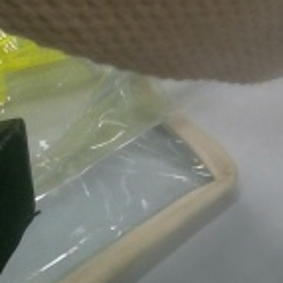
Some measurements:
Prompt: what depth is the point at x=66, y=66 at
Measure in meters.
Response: 0.220 meters

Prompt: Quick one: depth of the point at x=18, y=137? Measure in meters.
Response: 0.085 meters

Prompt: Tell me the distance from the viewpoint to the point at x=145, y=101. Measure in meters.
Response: 0.190 meters

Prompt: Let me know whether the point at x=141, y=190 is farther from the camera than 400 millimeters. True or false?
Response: False

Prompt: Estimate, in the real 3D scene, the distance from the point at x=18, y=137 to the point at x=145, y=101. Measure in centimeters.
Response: 11.0 centimeters

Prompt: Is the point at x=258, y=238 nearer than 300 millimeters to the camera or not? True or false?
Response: True

